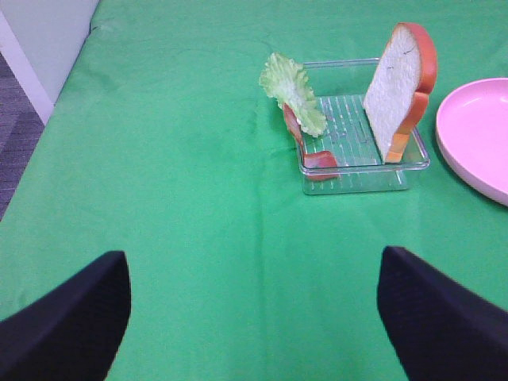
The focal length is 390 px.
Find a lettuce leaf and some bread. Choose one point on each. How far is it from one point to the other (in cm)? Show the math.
Lettuce leaf: pixel (282, 79), depth ~ 47.4 cm
Bread: pixel (395, 101), depth ~ 43.1 cm
Difference in the image plane ~ 12.5 cm
Depth difference = 47.4 - 43.1 = 4.3 cm
Distance = sqrt(difference in the image plane**2 + depth difference**2) = sqrt(12.5**2 + 4.3**2) = 13.2 cm
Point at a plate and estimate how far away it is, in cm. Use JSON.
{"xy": [471, 122], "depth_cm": 49.7}
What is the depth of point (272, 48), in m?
0.638
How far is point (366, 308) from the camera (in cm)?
35.7
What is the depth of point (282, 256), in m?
0.393
